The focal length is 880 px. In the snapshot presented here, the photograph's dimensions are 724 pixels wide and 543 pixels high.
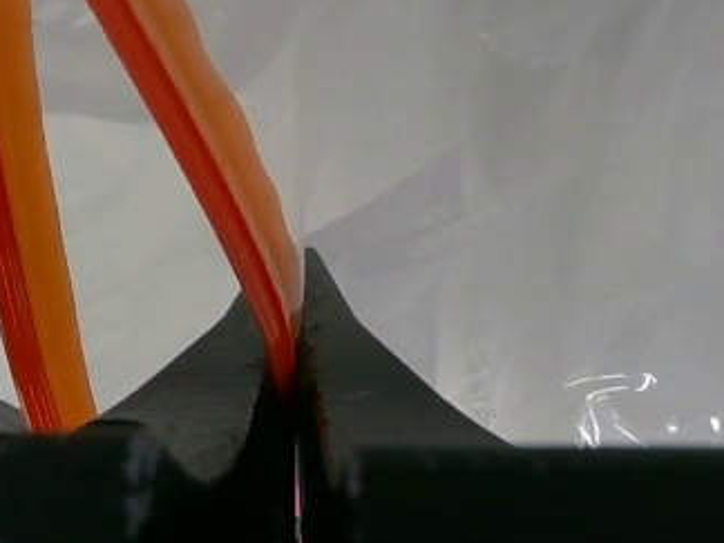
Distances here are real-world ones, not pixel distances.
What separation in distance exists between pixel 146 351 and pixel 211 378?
27.4cm

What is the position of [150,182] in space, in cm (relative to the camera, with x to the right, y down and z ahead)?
(-7.6, -3.2, 31.0)

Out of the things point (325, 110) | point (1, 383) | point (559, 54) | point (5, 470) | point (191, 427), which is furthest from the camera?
point (1, 383)

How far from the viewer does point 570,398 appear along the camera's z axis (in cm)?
29.0

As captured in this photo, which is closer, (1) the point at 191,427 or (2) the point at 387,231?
(1) the point at 191,427

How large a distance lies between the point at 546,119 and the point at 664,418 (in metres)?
0.10

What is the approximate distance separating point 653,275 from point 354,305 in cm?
9.8

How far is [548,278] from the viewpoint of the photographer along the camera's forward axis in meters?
0.27

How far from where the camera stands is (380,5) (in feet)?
0.80

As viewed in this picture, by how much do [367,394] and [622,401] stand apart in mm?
210

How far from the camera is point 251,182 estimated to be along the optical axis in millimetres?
104

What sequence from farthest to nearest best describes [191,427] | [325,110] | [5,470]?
[325,110] > [191,427] > [5,470]

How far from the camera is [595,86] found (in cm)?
23.5

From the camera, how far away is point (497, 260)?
0.898 feet

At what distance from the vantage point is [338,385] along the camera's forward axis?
0.09 meters

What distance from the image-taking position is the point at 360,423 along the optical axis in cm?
8.3

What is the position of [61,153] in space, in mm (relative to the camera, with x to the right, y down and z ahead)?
(-113, -45, 320)

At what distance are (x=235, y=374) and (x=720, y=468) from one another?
2.62 inches

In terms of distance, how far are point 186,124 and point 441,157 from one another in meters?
0.17

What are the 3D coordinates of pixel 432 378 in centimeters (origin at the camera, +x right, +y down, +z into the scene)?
(2.4, 3.7, 30.8)

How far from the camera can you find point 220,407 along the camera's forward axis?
3.39 inches

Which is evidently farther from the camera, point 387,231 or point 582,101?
point 387,231
